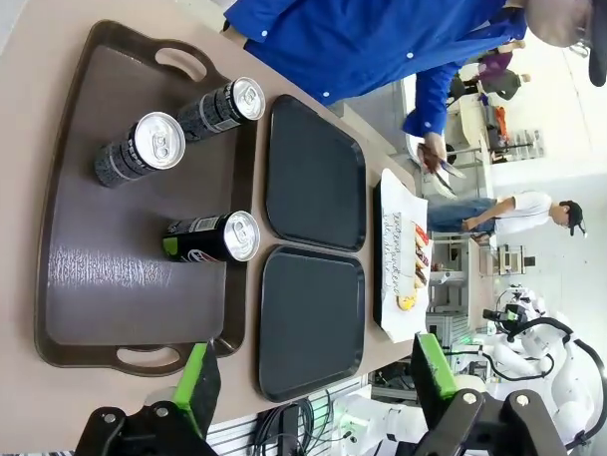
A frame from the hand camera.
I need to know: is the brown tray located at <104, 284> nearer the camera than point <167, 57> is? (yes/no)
yes
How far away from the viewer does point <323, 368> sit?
67.8 cm
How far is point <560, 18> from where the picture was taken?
48.2 cm
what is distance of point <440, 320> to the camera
268.9 cm
